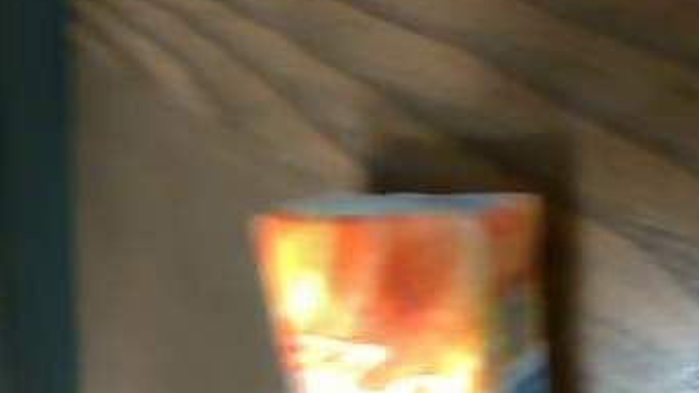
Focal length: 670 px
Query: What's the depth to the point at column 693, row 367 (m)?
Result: I'd say 0.101 m.
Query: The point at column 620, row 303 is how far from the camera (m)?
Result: Somewhere near 0.109 m.
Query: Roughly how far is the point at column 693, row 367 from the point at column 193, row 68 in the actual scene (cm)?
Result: Looks like 16.0 cm.
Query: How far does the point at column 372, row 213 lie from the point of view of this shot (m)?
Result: Approximately 0.115 m.
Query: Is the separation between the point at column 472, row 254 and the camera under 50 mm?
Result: Nope
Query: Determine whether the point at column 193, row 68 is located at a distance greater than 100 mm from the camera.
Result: Yep
